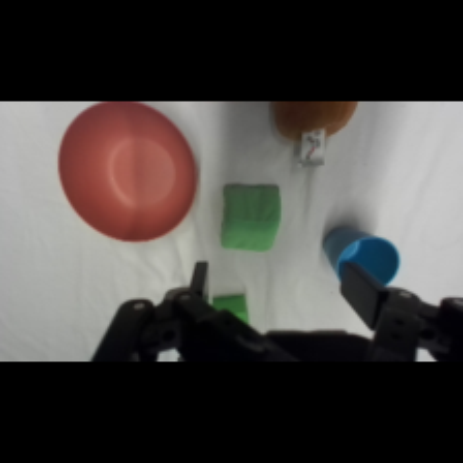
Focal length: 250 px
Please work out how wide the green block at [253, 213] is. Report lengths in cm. 7.9 centimeters
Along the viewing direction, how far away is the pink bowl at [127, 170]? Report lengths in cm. 37.1 centimeters
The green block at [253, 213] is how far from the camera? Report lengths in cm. 35.0 centimeters
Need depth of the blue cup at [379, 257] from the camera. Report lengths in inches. 13.9 inches
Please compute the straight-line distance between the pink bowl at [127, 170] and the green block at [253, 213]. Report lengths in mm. 198 millimeters
